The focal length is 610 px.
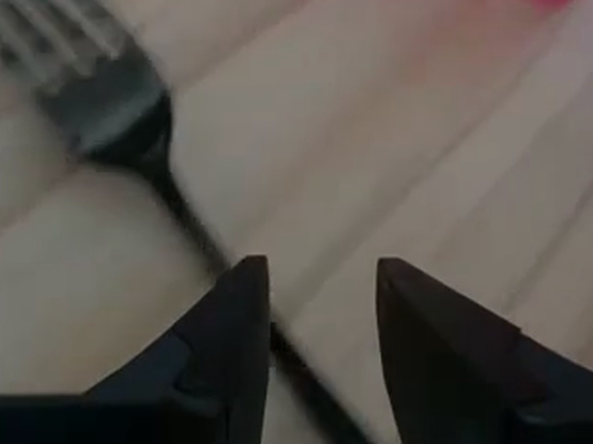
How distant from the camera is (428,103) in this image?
0.531 ft

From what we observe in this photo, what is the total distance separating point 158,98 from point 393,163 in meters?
0.06

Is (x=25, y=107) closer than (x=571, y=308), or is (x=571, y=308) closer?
(x=25, y=107)

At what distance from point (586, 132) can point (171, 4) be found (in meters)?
0.12

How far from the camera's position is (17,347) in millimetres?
120

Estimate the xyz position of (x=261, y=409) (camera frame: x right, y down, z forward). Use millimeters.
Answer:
(-5, 28, 92)

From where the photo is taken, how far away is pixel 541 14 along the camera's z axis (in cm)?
18.1

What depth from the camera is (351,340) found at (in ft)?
0.47

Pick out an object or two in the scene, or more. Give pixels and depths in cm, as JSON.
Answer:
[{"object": "dark grey metal fork", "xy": [81, 79], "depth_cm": 11.7}]

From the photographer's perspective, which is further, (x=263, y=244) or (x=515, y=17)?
(x=515, y=17)

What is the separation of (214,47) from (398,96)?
50mm

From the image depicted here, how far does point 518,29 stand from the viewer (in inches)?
6.96

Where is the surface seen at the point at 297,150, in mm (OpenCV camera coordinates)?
(0, -17, 147)

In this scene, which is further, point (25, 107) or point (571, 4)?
point (571, 4)

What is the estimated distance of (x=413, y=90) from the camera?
0.529 feet

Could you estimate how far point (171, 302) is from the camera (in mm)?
131

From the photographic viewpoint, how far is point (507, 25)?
0.18m

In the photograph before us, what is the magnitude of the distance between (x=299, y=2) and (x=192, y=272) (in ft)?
0.25
